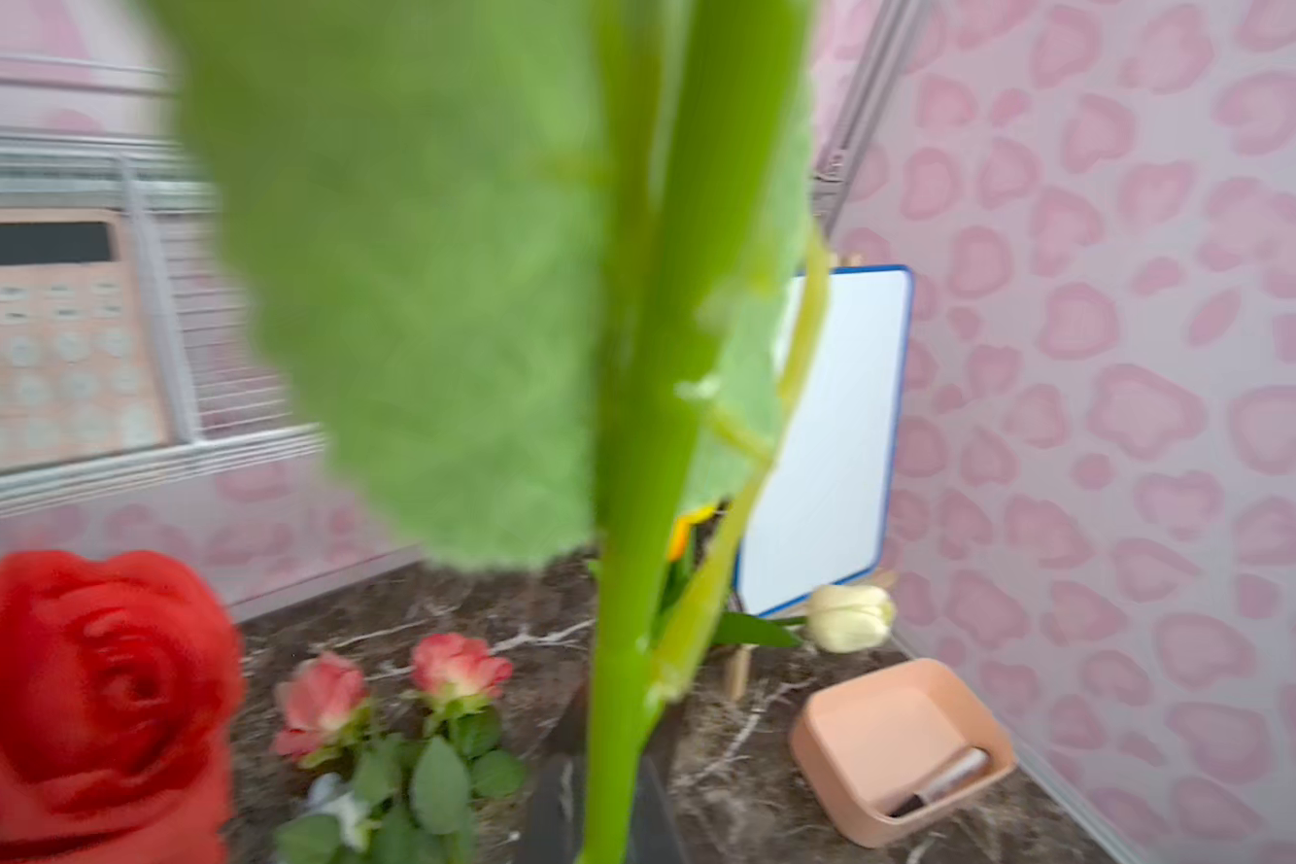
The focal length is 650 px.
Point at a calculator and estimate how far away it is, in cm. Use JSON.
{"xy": [27, 334], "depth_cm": 31.6}
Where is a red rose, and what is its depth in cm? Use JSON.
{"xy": [58, 745], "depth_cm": 13.3}
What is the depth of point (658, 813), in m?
0.080
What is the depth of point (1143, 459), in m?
0.623
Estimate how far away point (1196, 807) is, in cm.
63.9
